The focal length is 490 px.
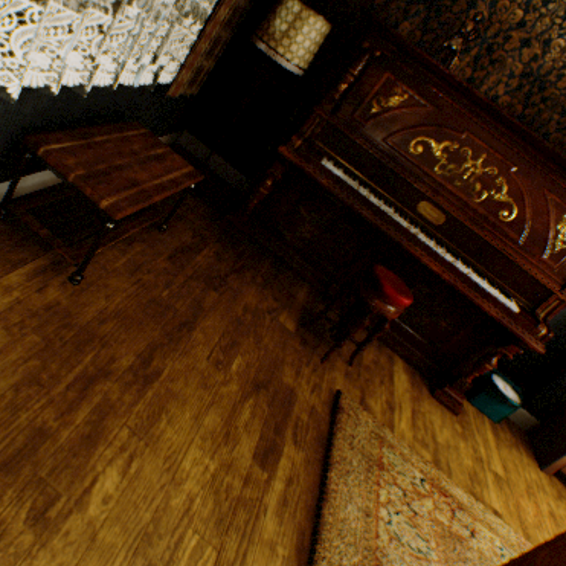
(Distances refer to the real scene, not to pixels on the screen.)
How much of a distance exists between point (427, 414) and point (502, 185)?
188 centimetres

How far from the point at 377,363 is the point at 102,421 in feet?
8.79

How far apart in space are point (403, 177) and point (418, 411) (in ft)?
6.03

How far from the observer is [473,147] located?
3913 mm

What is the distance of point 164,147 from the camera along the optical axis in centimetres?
329

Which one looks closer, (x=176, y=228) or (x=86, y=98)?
(x=86, y=98)

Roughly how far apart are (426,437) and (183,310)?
2.10m

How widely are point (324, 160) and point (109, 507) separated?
2853mm

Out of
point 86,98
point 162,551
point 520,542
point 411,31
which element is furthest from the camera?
point 411,31

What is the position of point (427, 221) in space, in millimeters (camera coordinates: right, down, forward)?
(1125, -511, 4122)

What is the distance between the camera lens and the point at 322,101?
12.7 feet

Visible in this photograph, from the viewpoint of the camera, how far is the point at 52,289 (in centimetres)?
245

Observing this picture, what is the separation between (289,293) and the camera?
4.20m

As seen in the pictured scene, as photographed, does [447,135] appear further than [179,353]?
Yes

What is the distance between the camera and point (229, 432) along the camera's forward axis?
8.54ft

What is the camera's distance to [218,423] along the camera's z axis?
2.60 meters

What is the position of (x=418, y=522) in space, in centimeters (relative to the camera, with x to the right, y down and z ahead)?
(73, 134, 308)

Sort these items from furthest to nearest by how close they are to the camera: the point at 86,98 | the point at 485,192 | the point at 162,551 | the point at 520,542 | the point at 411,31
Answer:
the point at 411,31, the point at 485,192, the point at 520,542, the point at 86,98, the point at 162,551

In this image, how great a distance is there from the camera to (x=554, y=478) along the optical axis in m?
4.92

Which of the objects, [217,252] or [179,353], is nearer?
[179,353]

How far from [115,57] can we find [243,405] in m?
2.38

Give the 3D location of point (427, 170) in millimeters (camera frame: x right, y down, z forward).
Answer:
(1101, -903, 3981)

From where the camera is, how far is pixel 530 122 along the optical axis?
452 centimetres
